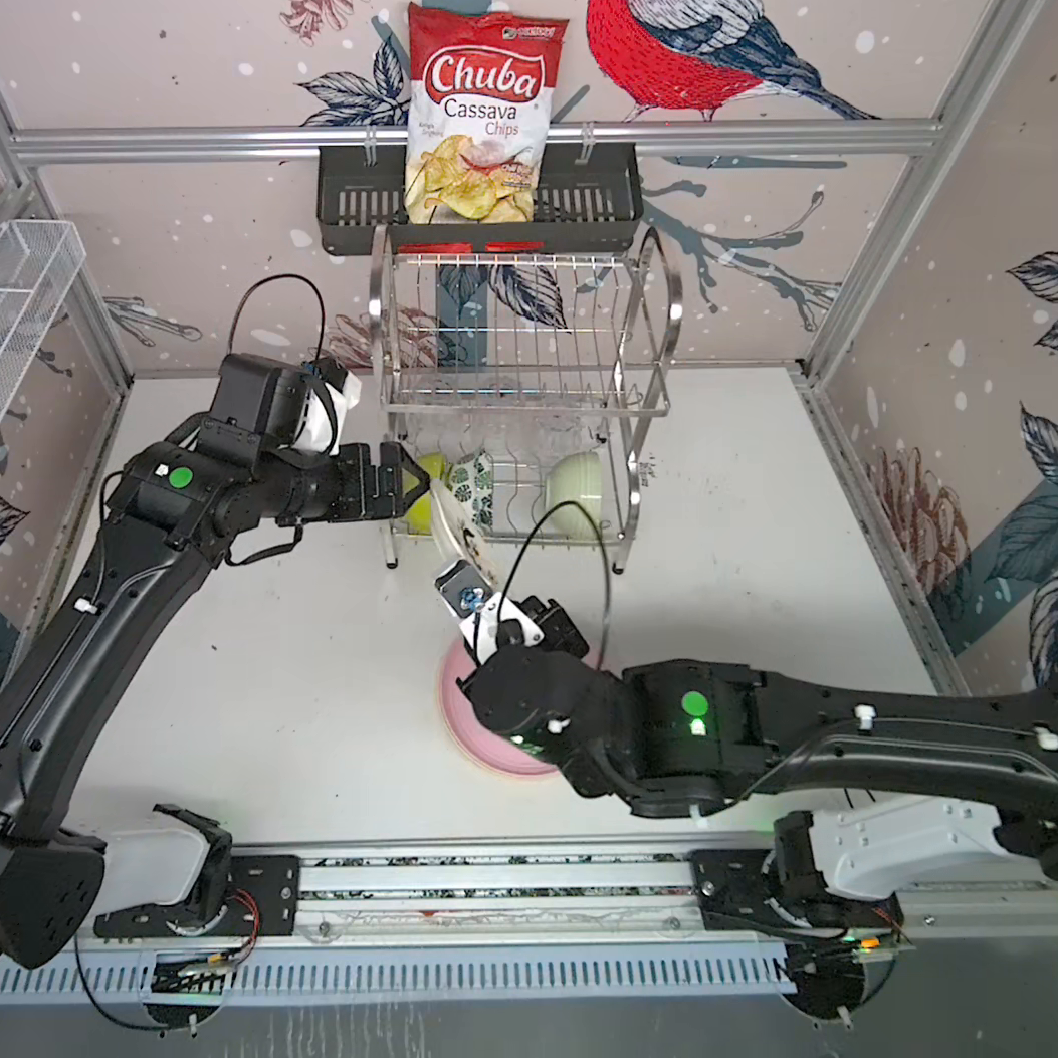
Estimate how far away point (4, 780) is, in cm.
39.3
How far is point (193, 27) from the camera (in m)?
0.882
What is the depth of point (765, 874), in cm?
74.5
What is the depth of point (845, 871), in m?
0.603
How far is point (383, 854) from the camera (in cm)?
77.9
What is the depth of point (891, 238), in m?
1.062
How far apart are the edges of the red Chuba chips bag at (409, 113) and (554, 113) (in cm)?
17.2
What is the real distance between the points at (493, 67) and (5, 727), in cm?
78.7
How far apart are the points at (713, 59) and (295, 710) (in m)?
0.959
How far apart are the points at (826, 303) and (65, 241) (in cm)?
112.9
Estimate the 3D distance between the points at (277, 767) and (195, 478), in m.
0.520
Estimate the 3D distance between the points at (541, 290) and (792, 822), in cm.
79.4
